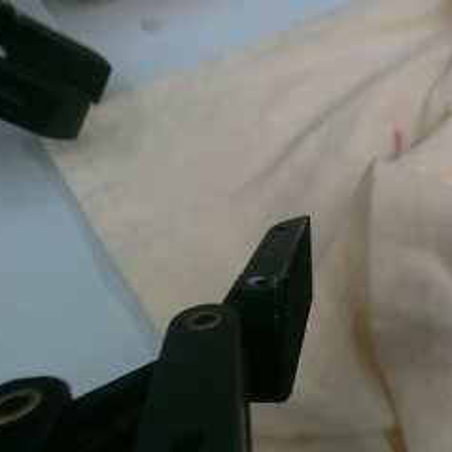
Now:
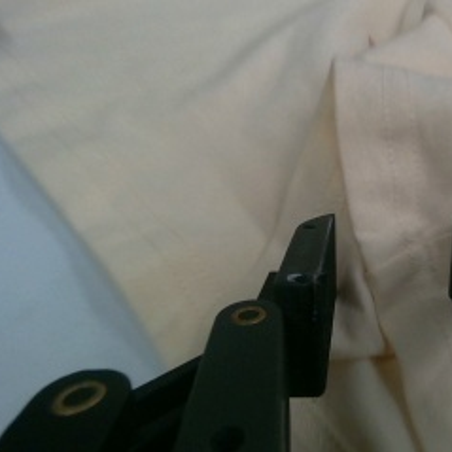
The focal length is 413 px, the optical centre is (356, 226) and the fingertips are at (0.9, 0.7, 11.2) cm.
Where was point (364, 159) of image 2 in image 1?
[388, 259]
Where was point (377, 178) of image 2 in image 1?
[399, 274]
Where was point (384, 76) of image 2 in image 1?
[410, 184]
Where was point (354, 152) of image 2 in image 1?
[381, 252]
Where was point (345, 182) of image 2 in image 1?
[372, 279]
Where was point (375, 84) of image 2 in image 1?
[402, 193]
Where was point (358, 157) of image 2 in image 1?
[383, 257]
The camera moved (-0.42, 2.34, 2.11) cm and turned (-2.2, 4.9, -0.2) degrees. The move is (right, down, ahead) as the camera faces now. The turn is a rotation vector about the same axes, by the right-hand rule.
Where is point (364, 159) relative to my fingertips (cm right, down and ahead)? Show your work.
Match in image 1: (388, 259)
Lens distortion: small
With the camera's turn undone = (388, 259) rotated by (2.2, -4.9, 0.2) degrees = (352, 243)
Disparity in y = 243 - 159 = 84 px
Pixels from centre = 243 - 226 = 17 px
Depth = (focal length * move down - pixels from centre * move ahead) / disparity = (413 * 2.34 - 17 * 2.11) / 84 = (966.42 - 35.87) / 84 = 930.55 / 84 = 11.1 cm
Right of the camera = (x - centre x) * depth / focal length = (364 - 356) * 11.1 / 413 = 0.2 cm
Down from the camera = (y - centre y) * depth / focal length = (159 - 226) * 11.1 / 413 = -1.8 cm
Offset = (right, down, depth) - fingertips = (0.2, -1.8, 11.1) - (0.9, 0.7, 11.2) = (-0.7, -2.5, -0.1) cm
Is that point where the fingertips would close? no
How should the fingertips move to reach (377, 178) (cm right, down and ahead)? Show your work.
Match in image 1: (399, 274)
Lens distortion: small
With the camera's turn undone = (399, 274) rotated by (2.2, -4.9, 0.2) degrees = (363, 258)
Disparity in y = 258 - 178 = 80 px
Pixels from centre = 258 - 226 = 32 px
Depth = (focal length * move down - pixels from centre * move ahead) / disparity = (413 * 2.34 - 32 * 2.11) / 80 = (966.42 - 67.52) / 80 = 898.9 / 80 = 11.2 cm
Right of the camera = (x - centre x) * depth / focal length = (377 - 356) * 11.2 / 413 = 0.6 cm
Down from the camera = (y - centre y) * depth / focal length = (178 - 226) * 11.2 / 413 = -1.3 cm
Offset = (right, down, depth) - fingertips = (0.6, -1.3, 11.2) - (0.9, 0.7, 11.2) = (-0.3, -2.0, 0.0) cm
Is that point where the fingertips would close? no
